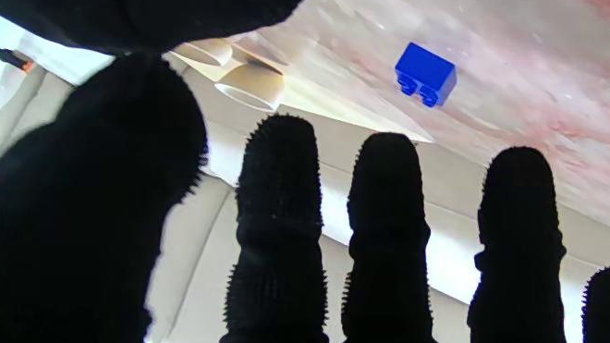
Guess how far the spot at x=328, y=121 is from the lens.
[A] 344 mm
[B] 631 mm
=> [B]
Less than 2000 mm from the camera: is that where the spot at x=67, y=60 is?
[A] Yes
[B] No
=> [A]
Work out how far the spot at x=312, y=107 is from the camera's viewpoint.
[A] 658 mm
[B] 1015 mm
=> [A]
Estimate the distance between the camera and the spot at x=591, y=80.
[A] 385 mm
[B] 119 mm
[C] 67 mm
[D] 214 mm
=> [D]
